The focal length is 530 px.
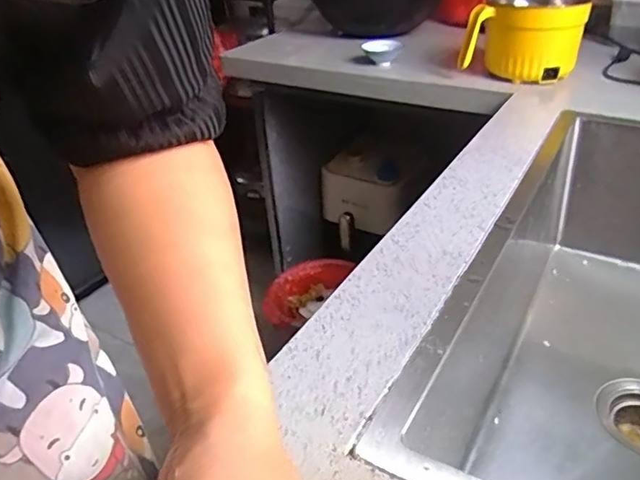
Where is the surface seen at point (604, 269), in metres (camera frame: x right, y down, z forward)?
(0.430, 0.045, 0.777)

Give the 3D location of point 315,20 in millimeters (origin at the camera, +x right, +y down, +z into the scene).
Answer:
(-8, -605, 1502)

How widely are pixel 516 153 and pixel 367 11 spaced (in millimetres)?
663

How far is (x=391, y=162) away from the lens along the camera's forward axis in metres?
1.284

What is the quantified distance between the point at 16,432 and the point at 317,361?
224 millimetres

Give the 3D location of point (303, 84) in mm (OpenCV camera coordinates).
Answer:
(-30, -300, 1052)

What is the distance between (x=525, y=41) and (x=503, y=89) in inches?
3.40

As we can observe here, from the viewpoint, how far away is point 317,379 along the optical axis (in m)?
0.364

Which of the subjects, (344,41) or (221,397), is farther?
(344,41)

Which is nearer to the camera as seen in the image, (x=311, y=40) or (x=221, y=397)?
(x=221, y=397)

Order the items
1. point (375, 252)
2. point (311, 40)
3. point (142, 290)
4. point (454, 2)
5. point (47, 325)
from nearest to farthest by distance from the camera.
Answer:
1. point (142, 290)
2. point (47, 325)
3. point (375, 252)
4. point (454, 2)
5. point (311, 40)

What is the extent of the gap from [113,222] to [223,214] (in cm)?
5.7

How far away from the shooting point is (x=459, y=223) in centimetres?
52.2

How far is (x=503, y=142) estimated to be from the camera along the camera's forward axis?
68.2cm

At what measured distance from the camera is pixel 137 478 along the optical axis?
46.6cm

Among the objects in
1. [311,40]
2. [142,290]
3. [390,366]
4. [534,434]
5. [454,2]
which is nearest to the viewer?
[142,290]

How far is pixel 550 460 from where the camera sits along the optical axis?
53.0 cm

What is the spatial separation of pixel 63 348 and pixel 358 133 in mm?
1023

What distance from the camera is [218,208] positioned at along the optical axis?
0.305 meters

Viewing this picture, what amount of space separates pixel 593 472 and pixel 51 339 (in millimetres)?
518

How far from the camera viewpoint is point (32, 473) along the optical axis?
0.395 metres

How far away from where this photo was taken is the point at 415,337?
392mm

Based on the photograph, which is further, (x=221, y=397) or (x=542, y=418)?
(x=542, y=418)
